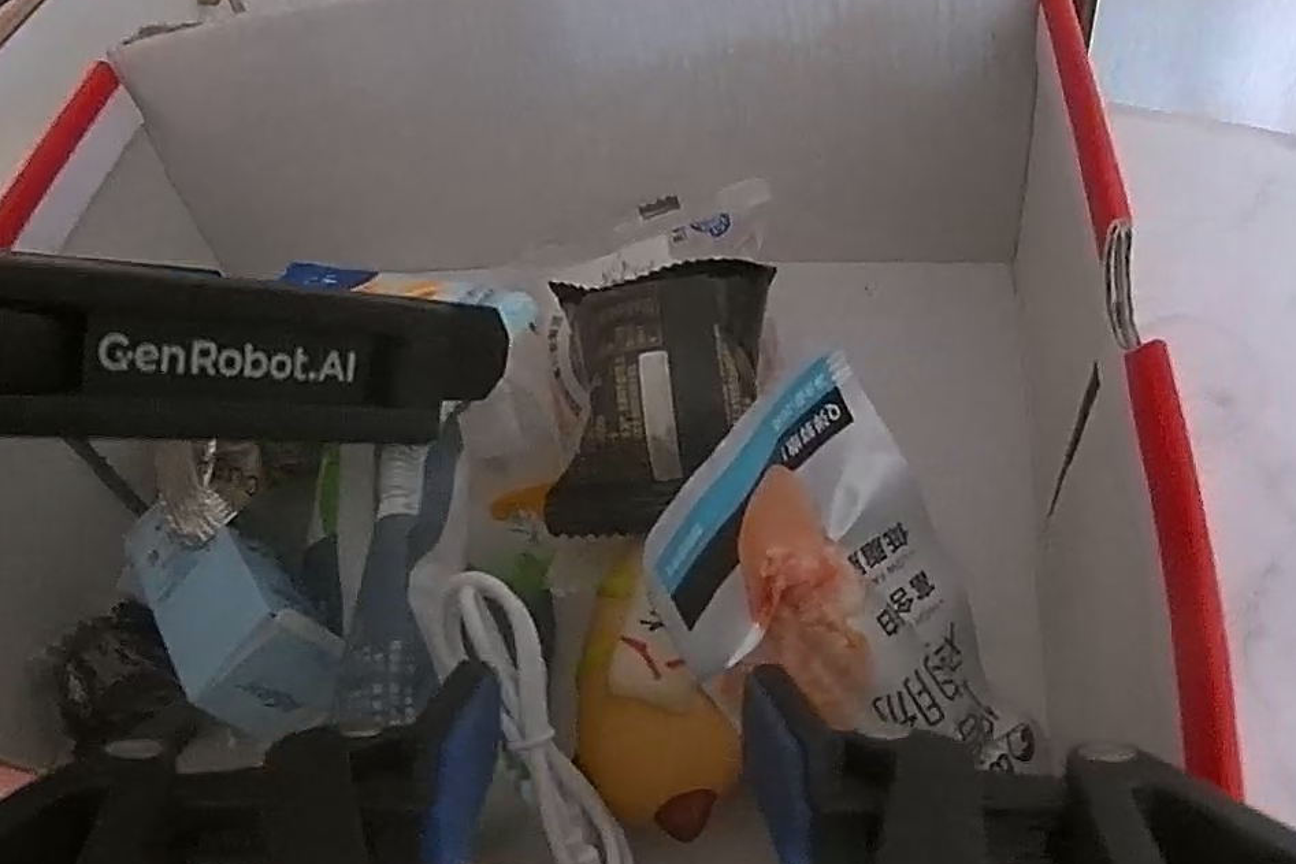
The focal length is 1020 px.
The physical width of the yellow toy comes out to 3 centimeters.
At full length, the yellow toy measures close to 5 centimeters.
In camera coordinates, the chicken-breast pouch has a depth of 19 centimeters.
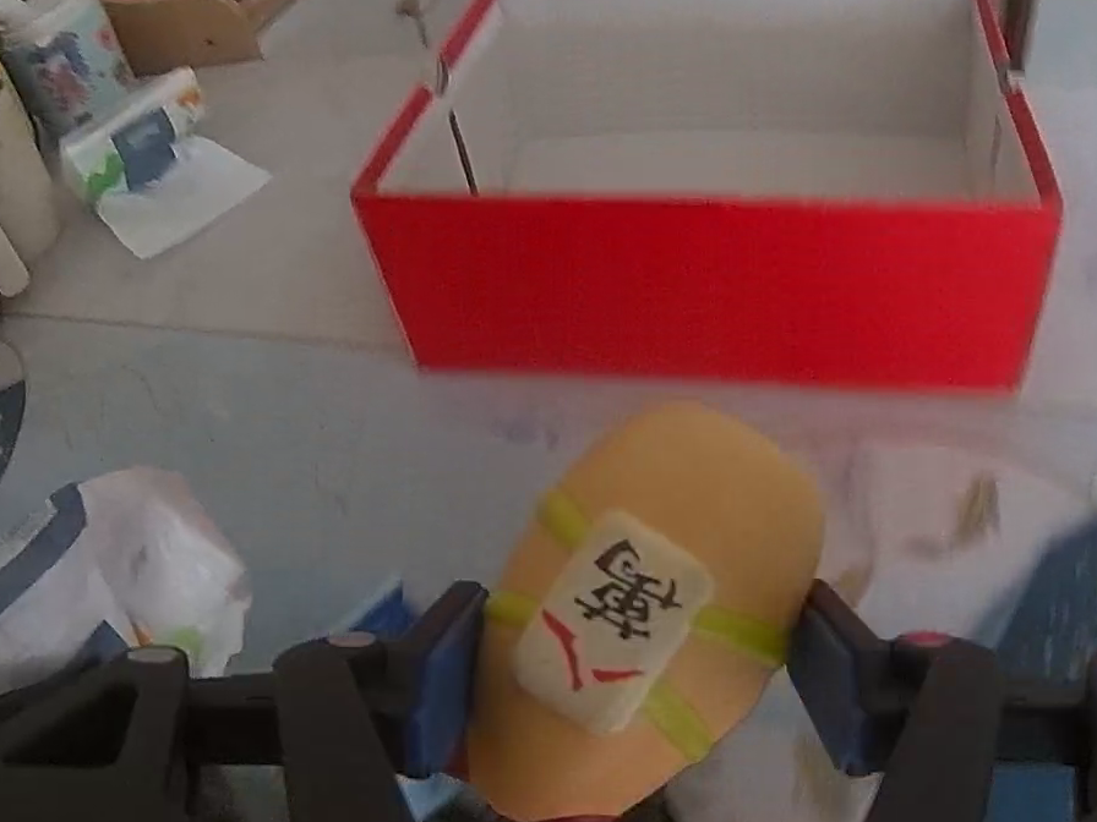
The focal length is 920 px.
The physical width of the tan toy comes out to 4 centimeters.
At full length, the tan toy measures close to 6 centimeters.
In camera coordinates, the tan toy has a depth of 12 centimeters.
